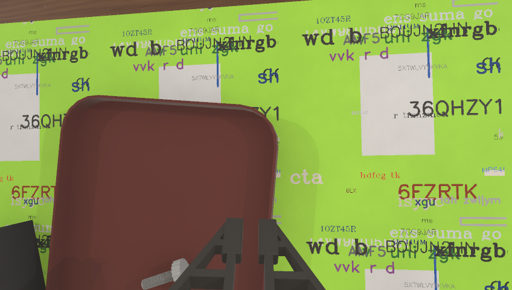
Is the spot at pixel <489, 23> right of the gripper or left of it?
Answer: right
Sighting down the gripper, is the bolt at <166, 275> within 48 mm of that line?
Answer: no
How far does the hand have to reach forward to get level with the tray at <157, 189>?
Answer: 89 mm
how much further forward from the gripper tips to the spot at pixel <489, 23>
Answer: 135 mm
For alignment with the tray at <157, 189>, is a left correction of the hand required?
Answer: yes
